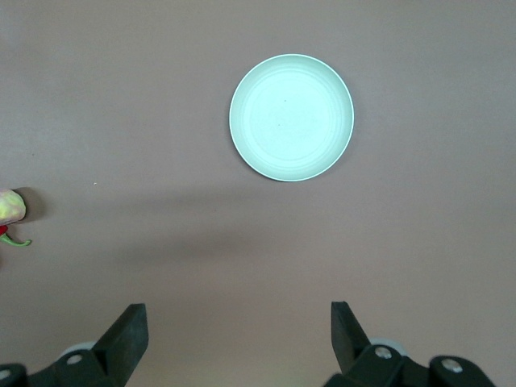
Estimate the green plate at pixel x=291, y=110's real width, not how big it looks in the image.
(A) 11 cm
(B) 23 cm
(B) 23 cm
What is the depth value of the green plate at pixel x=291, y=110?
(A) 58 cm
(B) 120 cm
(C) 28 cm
(A) 58 cm
